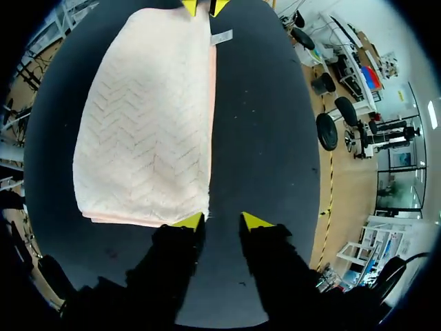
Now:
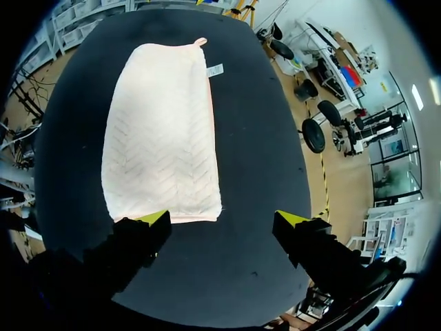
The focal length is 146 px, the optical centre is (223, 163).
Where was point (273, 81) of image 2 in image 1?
[292, 63]
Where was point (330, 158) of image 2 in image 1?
[339, 157]
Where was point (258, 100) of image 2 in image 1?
[273, 80]
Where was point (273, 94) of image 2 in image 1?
[292, 77]
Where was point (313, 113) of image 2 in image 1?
[328, 109]
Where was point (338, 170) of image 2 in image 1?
[346, 171]
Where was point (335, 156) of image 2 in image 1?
[344, 156]
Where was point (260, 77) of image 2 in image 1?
[279, 56]
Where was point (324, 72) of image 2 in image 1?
[343, 69]
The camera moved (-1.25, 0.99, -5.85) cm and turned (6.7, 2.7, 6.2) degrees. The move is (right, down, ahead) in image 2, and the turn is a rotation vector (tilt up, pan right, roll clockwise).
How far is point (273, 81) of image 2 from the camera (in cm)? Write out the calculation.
Match in image 1: (292, 63)
Lens distortion: too large to triangulate
Depth by eye ≈ 36.6 cm
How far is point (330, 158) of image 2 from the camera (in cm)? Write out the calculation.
Match in image 1: (339, 157)
Lens distortion: too large to triangulate
Depth by eye ≈ 153.0 cm
